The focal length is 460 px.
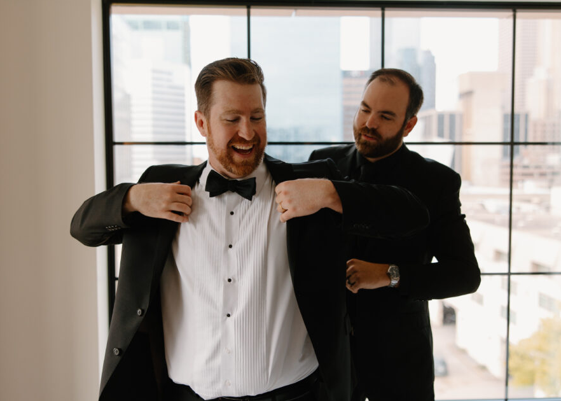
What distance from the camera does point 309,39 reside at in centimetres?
270

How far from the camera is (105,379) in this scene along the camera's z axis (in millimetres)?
1457

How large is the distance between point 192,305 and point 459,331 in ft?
6.65

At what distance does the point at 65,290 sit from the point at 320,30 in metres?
2.04

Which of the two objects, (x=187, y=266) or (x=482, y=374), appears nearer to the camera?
(x=187, y=266)

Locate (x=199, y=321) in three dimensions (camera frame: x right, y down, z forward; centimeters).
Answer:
(-26, 38, 146)

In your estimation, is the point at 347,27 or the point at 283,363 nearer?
the point at 283,363

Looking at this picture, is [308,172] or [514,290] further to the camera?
[514,290]

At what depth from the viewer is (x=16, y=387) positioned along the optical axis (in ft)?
8.18

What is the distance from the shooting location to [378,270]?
5.31 ft

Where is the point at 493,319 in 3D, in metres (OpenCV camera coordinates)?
(1.34, 0.75, 2.84)

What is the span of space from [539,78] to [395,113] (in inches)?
61.3

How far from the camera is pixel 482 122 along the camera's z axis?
9.03 feet

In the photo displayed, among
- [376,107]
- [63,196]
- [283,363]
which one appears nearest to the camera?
[283,363]

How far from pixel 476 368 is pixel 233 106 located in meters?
2.42

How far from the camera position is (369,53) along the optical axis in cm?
271

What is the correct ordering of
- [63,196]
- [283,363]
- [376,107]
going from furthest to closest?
[63,196], [376,107], [283,363]

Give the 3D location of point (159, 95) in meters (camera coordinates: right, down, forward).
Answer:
(-0.70, -0.61, 2.68)

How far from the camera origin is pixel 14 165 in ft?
7.95

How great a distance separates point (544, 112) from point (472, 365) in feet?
5.36

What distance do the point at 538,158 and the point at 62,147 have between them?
109 inches

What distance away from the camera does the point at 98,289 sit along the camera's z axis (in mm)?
2478

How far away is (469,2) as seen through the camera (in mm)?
2675
